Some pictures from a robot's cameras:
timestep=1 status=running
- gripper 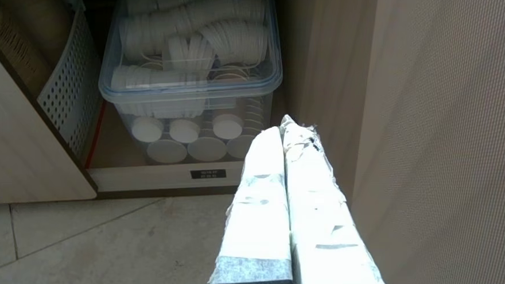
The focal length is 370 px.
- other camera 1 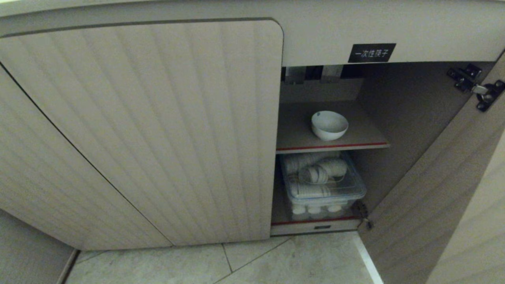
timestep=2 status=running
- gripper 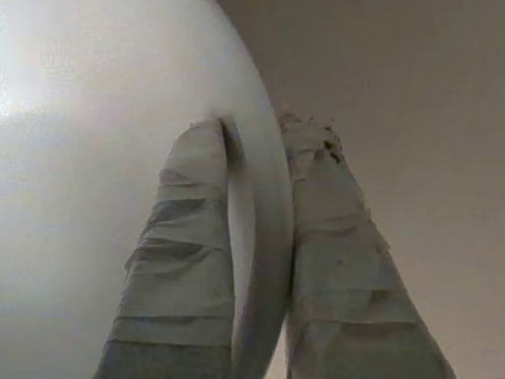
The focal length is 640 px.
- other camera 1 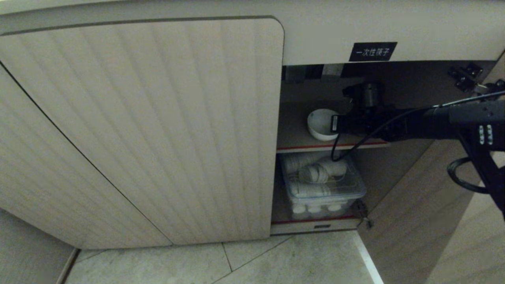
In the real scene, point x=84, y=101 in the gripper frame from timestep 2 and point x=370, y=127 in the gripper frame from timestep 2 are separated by 74 mm, point to point.
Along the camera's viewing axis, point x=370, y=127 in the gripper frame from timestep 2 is 169 mm out.
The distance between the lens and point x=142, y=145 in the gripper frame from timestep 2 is 149 mm.
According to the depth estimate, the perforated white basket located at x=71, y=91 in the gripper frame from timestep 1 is 724 mm from the camera.
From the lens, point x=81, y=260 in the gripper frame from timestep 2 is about 154 mm away.
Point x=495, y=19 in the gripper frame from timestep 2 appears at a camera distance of 175 mm.
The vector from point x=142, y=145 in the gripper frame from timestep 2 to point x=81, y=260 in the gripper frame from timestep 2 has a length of 33 mm.
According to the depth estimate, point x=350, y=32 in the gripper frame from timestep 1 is 344 mm from the camera.
